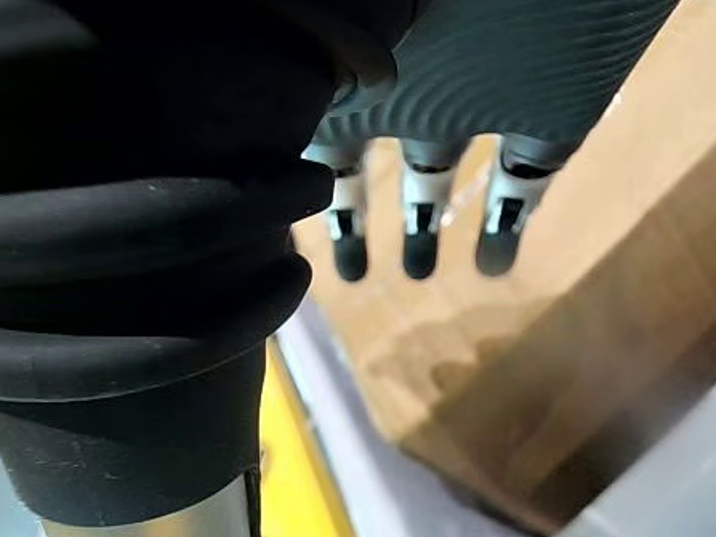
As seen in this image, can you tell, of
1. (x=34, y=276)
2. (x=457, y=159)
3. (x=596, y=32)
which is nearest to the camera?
(x=34, y=276)

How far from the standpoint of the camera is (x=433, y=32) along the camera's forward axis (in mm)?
73

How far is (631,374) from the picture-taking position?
0.17 meters

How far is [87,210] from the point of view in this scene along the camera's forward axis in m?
0.05

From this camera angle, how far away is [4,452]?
5.9 centimetres

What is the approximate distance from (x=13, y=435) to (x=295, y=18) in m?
0.06

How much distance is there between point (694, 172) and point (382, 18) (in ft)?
0.41

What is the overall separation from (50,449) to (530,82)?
9.1 cm

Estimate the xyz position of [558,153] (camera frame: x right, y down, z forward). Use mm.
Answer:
(45, -26, 114)

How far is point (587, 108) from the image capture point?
0.10 meters

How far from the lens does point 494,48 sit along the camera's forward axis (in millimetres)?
78

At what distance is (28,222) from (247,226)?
0.068ft

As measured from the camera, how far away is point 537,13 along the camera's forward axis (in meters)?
0.07

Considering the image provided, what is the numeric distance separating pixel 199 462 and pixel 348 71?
55 millimetres

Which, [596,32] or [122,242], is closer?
[122,242]

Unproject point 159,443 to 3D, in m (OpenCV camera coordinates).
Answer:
(-0.025, 0.022, 0.059)

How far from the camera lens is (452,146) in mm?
116

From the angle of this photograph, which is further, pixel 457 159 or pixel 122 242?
pixel 457 159

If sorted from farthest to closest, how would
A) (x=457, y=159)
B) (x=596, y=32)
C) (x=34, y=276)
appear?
(x=457, y=159)
(x=596, y=32)
(x=34, y=276)

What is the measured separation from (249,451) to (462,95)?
0.07 metres

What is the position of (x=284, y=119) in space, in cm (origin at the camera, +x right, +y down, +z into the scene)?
(-0.9, -1.7, 5.9)

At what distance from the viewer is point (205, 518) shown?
6.6 centimetres

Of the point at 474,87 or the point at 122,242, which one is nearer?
the point at 122,242
